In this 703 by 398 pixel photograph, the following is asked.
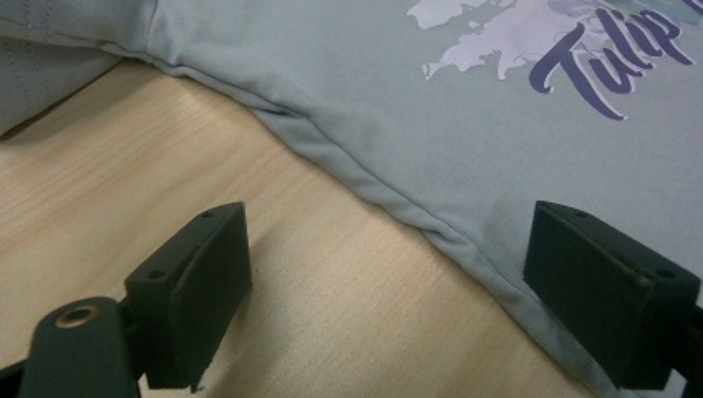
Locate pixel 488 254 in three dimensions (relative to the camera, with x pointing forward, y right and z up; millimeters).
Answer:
(103, 39, -16)

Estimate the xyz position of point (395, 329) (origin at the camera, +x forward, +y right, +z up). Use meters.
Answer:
(0.096, 0.012, -0.035)

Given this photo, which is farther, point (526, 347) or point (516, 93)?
point (516, 93)

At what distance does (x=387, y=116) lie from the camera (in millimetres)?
128

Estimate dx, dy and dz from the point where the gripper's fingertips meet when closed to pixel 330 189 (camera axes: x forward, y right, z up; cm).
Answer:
(0.4, -1.6, 1.0)

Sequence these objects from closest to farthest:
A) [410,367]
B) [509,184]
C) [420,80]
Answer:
[410,367] < [509,184] < [420,80]

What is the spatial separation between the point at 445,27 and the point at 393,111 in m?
0.05

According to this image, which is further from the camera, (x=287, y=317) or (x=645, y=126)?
(x=645, y=126)

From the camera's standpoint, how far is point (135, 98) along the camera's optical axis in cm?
13.6

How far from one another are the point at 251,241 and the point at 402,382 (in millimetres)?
57

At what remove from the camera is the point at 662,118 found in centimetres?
13.0

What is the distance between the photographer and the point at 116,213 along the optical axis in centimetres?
11.2

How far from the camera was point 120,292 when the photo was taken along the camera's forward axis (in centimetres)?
10.0

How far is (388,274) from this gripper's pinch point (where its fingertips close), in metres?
0.02

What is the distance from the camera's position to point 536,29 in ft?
0.50

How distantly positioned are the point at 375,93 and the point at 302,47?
0.04m

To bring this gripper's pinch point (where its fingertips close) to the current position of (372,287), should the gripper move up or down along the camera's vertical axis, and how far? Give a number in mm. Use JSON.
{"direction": "down", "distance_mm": 18}

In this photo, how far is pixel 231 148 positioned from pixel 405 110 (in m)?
0.06

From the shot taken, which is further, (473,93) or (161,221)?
(473,93)

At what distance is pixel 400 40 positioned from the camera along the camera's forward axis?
0.487 feet

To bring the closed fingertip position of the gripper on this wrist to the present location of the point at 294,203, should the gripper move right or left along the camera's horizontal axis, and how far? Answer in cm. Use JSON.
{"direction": "left", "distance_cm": 2.8}

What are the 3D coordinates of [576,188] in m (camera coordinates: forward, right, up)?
(0.116, 0.073, 0.004)

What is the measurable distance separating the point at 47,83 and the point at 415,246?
0.14 metres

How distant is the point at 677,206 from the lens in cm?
11.3

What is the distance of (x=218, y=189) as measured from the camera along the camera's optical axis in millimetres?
117

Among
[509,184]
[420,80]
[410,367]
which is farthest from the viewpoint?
[420,80]
